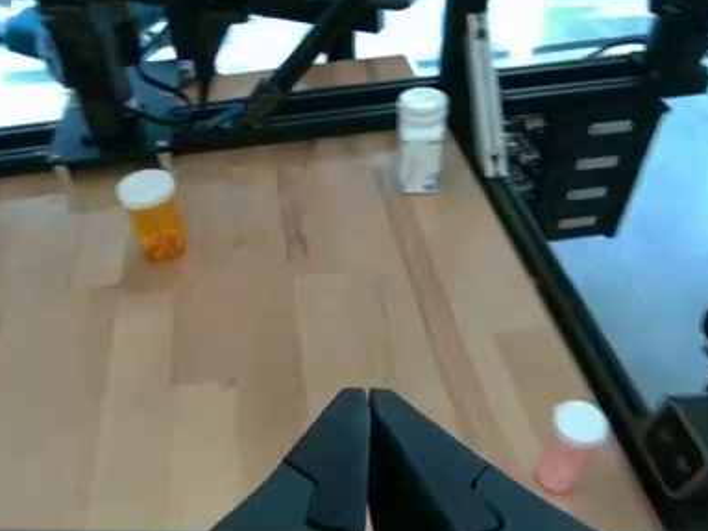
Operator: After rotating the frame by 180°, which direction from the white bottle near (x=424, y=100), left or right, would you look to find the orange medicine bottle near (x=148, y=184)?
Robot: Right.
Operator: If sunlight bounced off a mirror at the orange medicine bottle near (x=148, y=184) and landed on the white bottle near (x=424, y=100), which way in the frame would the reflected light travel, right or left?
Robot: Right.
